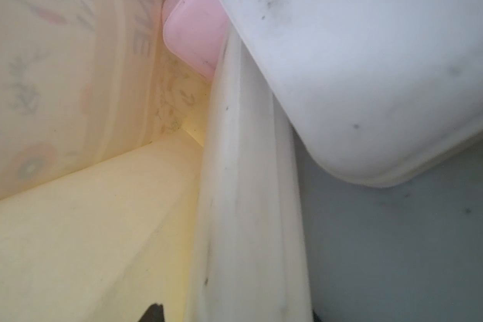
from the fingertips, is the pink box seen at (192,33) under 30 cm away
yes
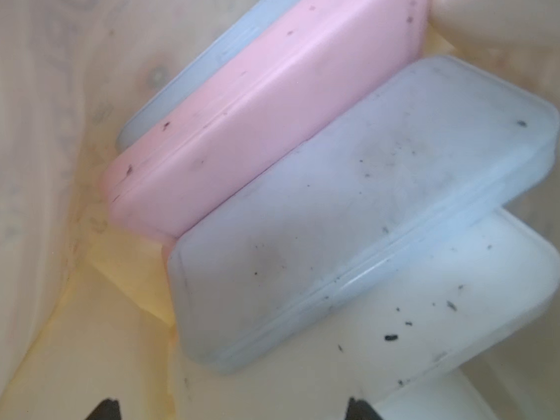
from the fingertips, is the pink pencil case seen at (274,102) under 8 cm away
no
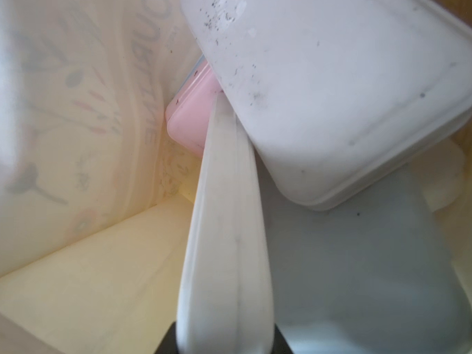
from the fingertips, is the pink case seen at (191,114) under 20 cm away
yes
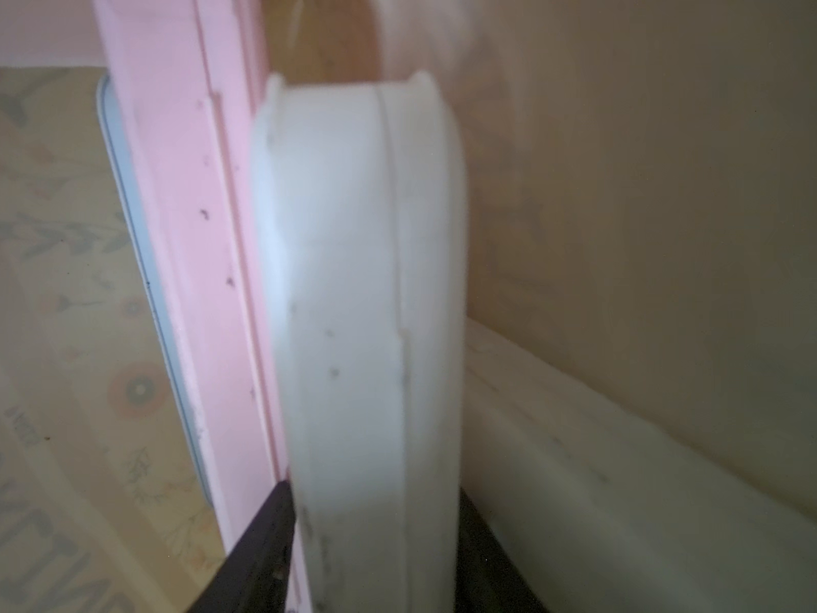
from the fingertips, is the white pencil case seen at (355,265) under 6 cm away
no
